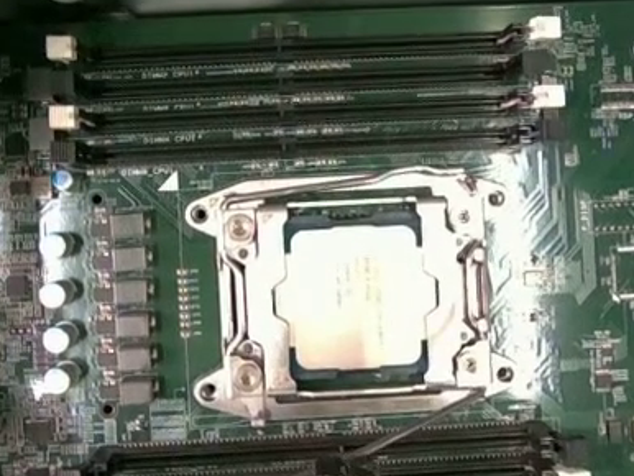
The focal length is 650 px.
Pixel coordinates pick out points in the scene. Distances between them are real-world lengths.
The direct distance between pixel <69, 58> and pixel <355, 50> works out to 86 millimetres.
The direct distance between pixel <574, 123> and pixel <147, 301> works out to 147 millimetres.
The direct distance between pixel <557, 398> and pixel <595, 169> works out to 75 millimetres.
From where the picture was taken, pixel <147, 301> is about 199 millimetres away.
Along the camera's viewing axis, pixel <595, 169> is 212 millimetres out.
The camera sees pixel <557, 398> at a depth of 212 millimetres.
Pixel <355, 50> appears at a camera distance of 203 millimetres.
